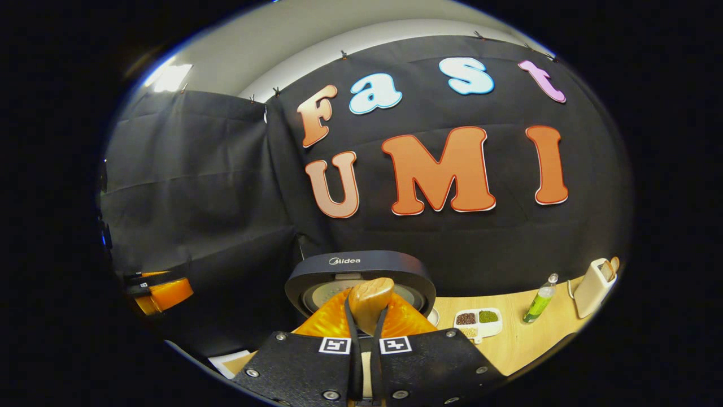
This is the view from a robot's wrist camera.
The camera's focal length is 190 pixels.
> Give me the direct distance from the spoon seen at [370, 302] to the point at [224, 145]. (in inches) No need to be exact. Return JSON.
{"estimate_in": 41}
> I want to know how far the point at [224, 145] is from the camera. (in inches) No need to be exact. Return JSON.
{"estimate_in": 27}
> Figure out whether the cooker seen at [361, 268] or the spoon seen at [370, 302] is nearer the camera. Return JSON.
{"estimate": "spoon"}
> Give the depth of the point at [247, 321] relative to the camera. (in inches) No need to be exact. Return JSON.
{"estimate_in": 23}
> What depth does the camera see the point at [469, 268] at (inches)? No need to be exact. Return JSON.
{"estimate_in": 22}
> How far from the camera would you say the point at [393, 298] is (inches)? No need to be exact. Return JSON.
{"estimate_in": 5}
> Give me the depth of the point at [243, 118]. (in inches) No need to be exact. Return JSON.
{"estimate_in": 31}
